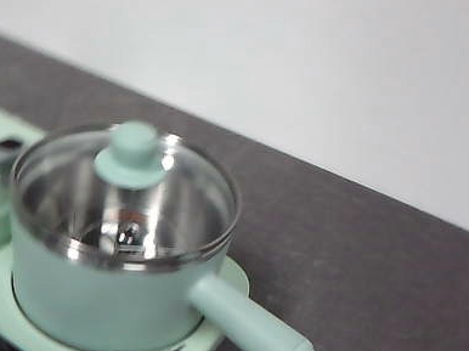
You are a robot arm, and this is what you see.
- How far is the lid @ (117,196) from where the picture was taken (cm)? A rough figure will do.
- 38 centimeters
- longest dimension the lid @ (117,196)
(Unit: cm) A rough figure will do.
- 15 centimeters
